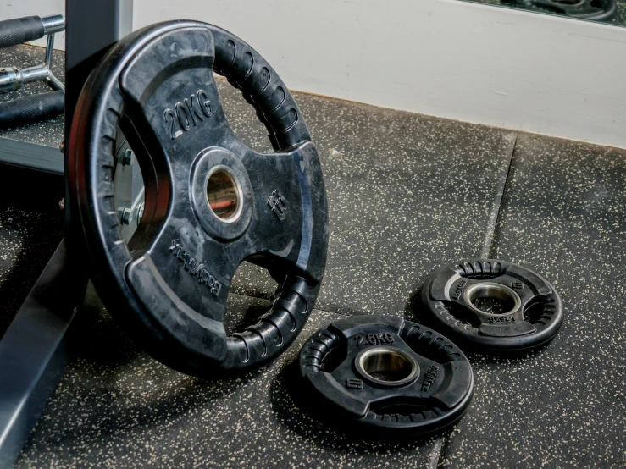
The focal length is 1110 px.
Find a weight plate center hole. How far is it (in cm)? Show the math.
Position in the image: (387, 366)
Endpoints: (357, 361), (418, 372)
Size in pixels = sqrt((418 - 357)**2 + (372 - 361)**2) = 62 px
Physical size ~ 6.2 cm
Depth = focal length * physical size / size in pixels = 1110 * 6.2 / 62 = 111.0 cm
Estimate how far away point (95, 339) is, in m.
1.114
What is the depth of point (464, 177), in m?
1.437
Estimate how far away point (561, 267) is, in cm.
128.4
